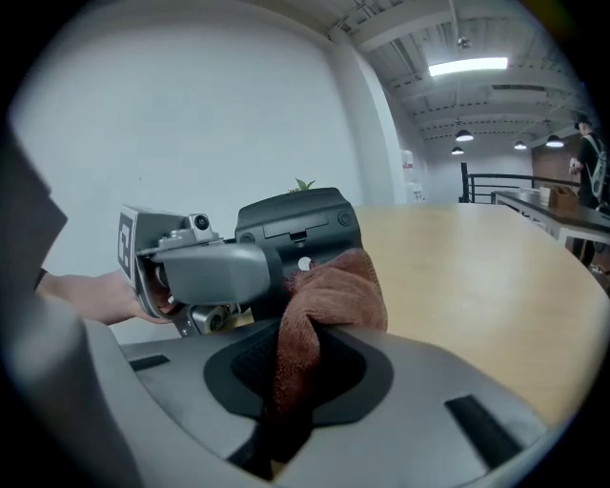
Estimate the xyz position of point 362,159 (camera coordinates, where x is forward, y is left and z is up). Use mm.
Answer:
(1246, -586, 827)

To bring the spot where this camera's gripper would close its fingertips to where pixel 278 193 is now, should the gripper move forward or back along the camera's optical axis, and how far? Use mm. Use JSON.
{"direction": "forward", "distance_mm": 652}

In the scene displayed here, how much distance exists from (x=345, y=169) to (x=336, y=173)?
13.9 cm

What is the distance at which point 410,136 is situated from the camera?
2.796 meters

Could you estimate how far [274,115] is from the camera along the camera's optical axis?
0.671 metres

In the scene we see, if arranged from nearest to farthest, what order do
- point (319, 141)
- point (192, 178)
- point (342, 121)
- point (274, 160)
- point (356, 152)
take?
point (192, 178), point (274, 160), point (319, 141), point (342, 121), point (356, 152)

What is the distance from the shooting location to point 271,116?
66.2 cm

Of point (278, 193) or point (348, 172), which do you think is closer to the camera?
point (278, 193)

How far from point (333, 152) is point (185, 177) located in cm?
98.8

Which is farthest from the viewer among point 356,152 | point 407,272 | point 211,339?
point 356,152

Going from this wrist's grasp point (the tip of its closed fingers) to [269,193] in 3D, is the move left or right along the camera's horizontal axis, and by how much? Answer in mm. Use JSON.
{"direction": "left", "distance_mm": 174}

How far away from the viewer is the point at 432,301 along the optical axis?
122mm

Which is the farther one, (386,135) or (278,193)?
(386,135)

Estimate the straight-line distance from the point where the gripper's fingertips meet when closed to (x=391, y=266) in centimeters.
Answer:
18.4

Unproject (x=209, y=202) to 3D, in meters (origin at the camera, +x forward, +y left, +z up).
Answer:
(0.555, 0.415, 0.179)

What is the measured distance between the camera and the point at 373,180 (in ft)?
4.141

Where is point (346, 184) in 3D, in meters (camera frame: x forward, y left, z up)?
(1.120, -0.358, 0.489)

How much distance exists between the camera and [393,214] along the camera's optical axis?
1.750 ft

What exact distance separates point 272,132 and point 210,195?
494 mm

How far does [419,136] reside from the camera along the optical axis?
335.2 cm

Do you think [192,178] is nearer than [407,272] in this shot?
No

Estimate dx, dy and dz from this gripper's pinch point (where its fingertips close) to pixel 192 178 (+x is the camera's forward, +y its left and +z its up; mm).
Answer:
(387, 469, 329)

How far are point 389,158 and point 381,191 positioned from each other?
31.3 cm

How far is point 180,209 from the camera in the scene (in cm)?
48.2

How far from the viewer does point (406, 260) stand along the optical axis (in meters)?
0.214

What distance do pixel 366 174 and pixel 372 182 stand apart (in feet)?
0.318

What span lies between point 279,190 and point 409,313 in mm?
776
